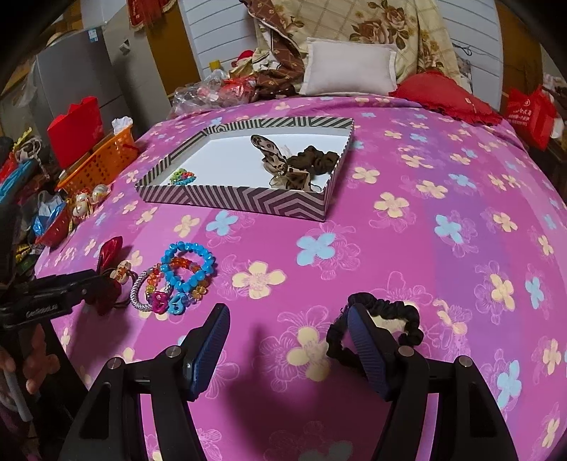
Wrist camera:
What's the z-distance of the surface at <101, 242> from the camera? 0.289 m
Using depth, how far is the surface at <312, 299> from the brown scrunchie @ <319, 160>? 0.178 m
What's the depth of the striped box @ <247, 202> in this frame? 0.233 m
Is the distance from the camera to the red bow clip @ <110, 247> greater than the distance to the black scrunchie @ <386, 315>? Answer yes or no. yes
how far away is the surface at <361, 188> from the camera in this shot 0.243 m
